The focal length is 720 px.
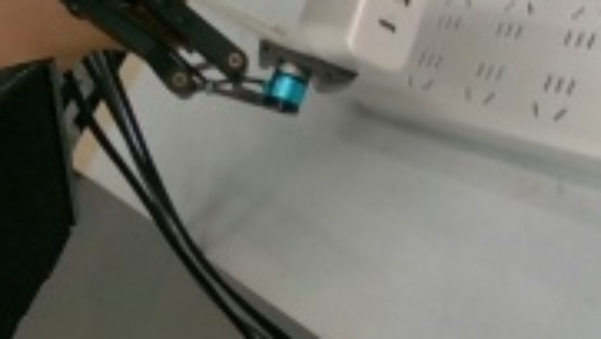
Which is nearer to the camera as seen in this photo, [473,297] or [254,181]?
[473,297]

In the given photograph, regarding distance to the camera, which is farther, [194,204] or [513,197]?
[194,204]

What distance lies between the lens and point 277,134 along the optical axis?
510 millimetres

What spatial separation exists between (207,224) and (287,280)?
0.323ft

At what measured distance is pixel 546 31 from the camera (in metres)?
0.352

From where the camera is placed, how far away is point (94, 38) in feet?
1.040

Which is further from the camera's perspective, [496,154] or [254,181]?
[254,181]

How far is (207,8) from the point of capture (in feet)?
2.134

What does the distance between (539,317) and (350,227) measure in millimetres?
131

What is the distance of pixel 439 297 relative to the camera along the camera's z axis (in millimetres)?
370

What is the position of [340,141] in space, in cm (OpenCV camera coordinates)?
(2.6, -1.9, 46.5)

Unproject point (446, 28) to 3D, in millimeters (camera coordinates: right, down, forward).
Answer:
(83, -80, 400)

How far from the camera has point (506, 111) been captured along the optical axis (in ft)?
1.150

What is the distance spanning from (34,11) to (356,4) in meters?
0.144

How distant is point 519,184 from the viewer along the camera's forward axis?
36.4 cm

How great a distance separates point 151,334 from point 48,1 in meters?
1.385

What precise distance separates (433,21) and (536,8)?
6.5cm

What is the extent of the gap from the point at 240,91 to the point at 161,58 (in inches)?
1.35

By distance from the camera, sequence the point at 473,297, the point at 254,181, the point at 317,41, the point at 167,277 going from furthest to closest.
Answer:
the point at 167,277 > the point at 254,181 > the point at 473,297 > the point at 317,41

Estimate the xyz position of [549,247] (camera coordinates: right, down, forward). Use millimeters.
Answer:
(117, 36, 340)

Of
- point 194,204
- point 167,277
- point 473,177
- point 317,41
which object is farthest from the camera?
point 167,277

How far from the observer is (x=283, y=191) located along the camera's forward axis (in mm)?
483

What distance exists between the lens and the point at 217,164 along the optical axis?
0.544 meters
